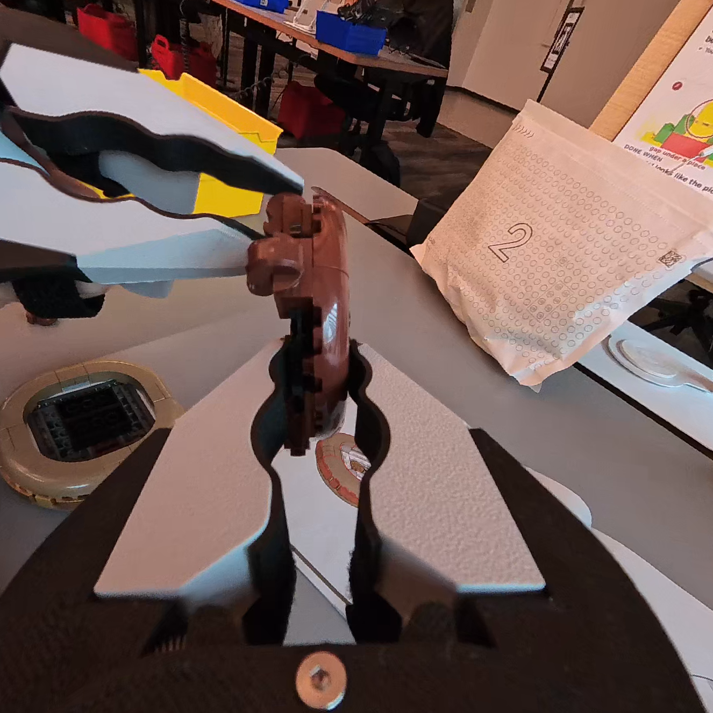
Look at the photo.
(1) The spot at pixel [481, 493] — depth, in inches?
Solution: Relative to the camera, the spot at pixel [481, 493] sits at a depth of 3.1 in.
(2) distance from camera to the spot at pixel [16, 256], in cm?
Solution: The spot at pixel [16, 256] sits 12.2 cm from the camera.
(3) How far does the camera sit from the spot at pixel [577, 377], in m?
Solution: The distance between the lens and the spot at pixel [577, 377] is 0.462 m.
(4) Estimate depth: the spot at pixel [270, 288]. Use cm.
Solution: The camera sees the spot at pixel [270, 288] at a depth of 11.0 cm.
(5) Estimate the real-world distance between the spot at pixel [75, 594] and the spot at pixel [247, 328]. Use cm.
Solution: The segment joining the spot at pixel [75, 594] and the spot at pixel [247, 328] has a length of 33.1 cm.
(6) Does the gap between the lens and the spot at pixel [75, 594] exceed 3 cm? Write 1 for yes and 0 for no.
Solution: 1
